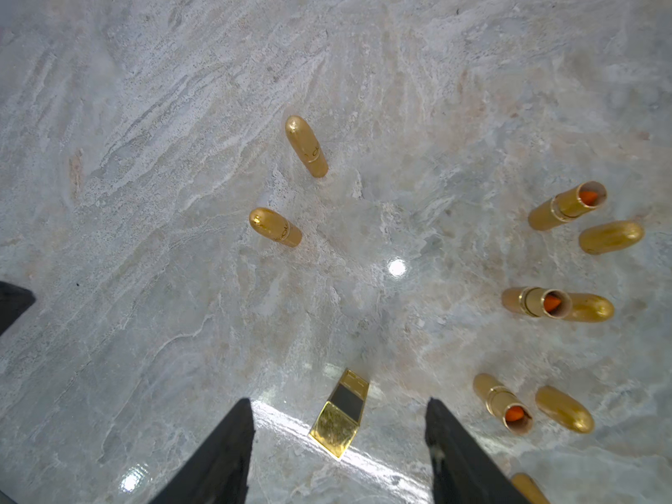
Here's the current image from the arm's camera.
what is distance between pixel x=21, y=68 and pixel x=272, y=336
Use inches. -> 17.8 inches
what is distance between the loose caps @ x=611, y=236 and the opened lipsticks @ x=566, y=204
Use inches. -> 1.7 inches
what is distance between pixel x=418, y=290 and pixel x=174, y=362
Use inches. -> 9.2 inches
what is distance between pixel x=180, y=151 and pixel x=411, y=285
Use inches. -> 10.4 inches
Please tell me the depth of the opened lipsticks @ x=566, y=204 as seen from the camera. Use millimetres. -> 178 millimetres
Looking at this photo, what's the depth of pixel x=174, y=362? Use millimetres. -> 268 millimetres
